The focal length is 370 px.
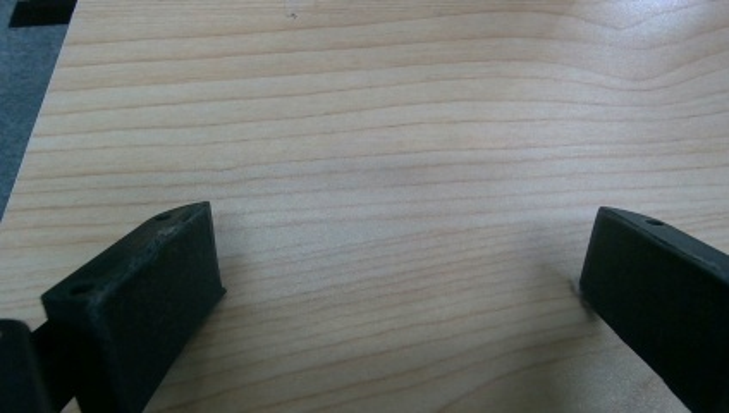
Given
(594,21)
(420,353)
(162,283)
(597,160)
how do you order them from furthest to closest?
(594,21), (597,160), (420,353), (162,283)

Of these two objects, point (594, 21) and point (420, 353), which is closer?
point (420, 353)

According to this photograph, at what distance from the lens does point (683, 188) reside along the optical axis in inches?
4.51

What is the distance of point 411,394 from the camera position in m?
0.091

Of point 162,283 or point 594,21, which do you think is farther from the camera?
point 594,21

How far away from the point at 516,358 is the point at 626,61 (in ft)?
0.381

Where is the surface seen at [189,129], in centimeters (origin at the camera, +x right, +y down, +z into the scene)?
(-5.8, -2.5, 12.3)

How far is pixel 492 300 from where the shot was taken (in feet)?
0.330

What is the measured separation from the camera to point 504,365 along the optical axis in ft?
0.308

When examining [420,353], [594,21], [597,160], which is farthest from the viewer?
[594,21]

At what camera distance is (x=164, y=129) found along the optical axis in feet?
0.403

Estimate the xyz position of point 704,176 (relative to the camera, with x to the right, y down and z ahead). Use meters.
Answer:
(0.106, -0.010, 0.116)

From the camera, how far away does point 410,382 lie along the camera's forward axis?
0.302 ft

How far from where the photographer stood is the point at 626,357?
0.311 feet

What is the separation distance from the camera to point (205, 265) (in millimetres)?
80

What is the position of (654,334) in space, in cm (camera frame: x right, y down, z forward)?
(5.5, 2.4, 7.0)

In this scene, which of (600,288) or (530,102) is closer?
(600,288)

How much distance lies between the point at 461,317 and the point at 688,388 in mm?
46

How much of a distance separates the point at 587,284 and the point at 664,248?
0.112ft

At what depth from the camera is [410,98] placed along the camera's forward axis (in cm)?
12.9

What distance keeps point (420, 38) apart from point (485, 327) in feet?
0.343

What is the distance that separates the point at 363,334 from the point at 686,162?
0.116m

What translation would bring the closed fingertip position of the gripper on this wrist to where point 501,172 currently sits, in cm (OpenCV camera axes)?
(3.3, -1.8, 0.3)

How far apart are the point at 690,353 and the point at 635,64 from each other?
11.4 cm

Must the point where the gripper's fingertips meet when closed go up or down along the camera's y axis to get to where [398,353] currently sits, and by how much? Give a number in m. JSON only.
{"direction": "down", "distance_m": 0.030}

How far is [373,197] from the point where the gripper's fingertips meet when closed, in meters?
0.012

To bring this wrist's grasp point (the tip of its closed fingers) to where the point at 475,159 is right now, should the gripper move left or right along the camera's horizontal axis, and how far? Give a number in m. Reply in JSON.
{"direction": "right", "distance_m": 0.026}
